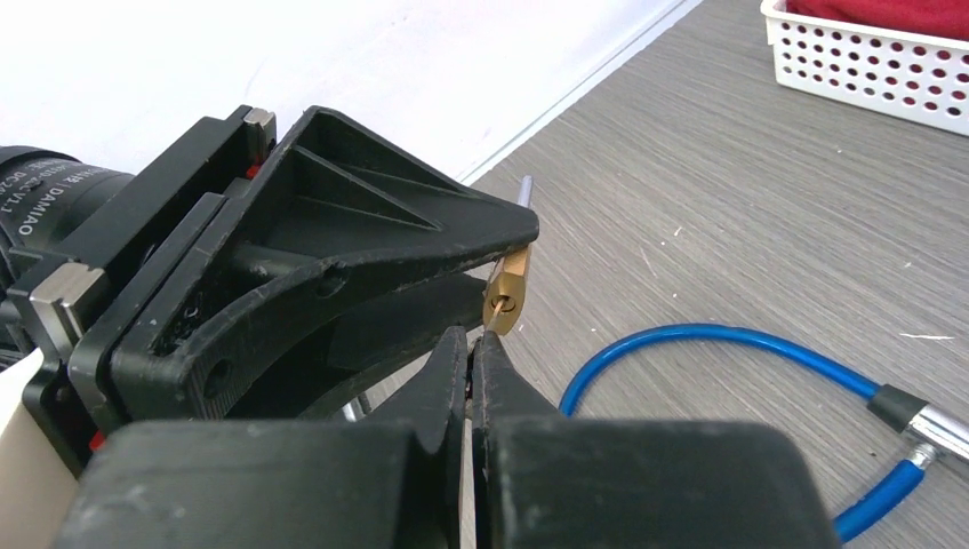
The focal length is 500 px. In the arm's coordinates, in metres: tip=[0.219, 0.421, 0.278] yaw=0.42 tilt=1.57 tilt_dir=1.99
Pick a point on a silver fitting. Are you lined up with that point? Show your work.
Silver fitting: pixel (934, 428)
Spot straight below the gripper: (468, 340)
Error right in the picture ~ 0.171 m
Error up in the picture ~ 0.031 m (measured in the arm's xy plane; from this camera angle, the point appears below the landing spot)
Picture right, in the arm's axes = (cos(yaw), sin(yaw)) = (cos(0.42), sin(0.42)) = (0.913, 0.408)
Picture up, in the arm's axes = (-sin(yaw), cos(yaw)) = (-0.408, 0.913)
Move = error right * picture right + error up * picture up = 0.171 * (0.913, 0.408) + 0.031 * (-0.408, 0.913) = (0.143, 0.098) m
Goal = tip + move = (0.219, 0.421) + (0.143, 0.098) = (0.362, 0.519) m
Distance to move = sqrt(0.143**2 + 0.098**2) = 0.173 m
Lined up (within 0.02 m)? 0.173 >= 0.02, so no
